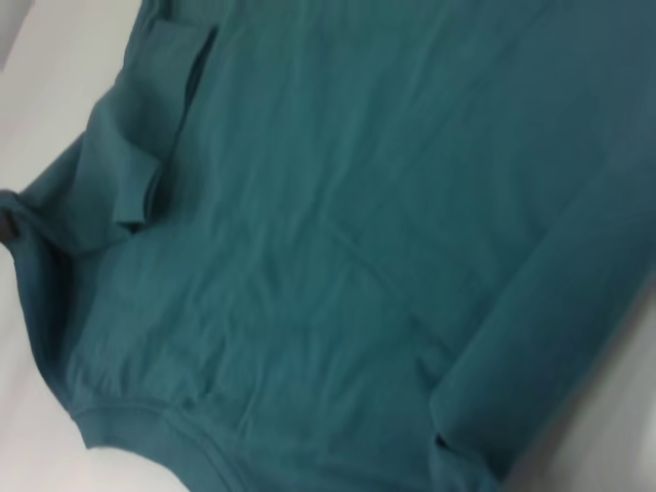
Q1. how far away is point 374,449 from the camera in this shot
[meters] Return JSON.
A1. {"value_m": 0.243}

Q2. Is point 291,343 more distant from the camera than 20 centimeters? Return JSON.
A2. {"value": true}

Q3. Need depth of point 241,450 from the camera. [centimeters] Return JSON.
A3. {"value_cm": 28.7}

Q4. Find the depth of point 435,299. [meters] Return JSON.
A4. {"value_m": 0.248}

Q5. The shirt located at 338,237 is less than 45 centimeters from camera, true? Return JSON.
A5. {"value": true}

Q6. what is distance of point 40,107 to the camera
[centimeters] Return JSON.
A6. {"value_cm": 64.2}

